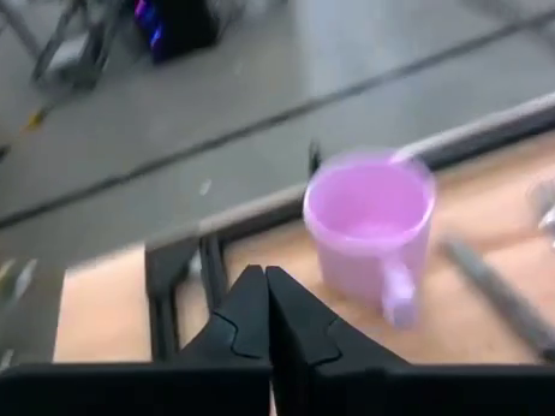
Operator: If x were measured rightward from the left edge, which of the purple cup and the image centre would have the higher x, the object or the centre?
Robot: the object
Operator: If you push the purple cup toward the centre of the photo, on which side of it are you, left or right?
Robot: right
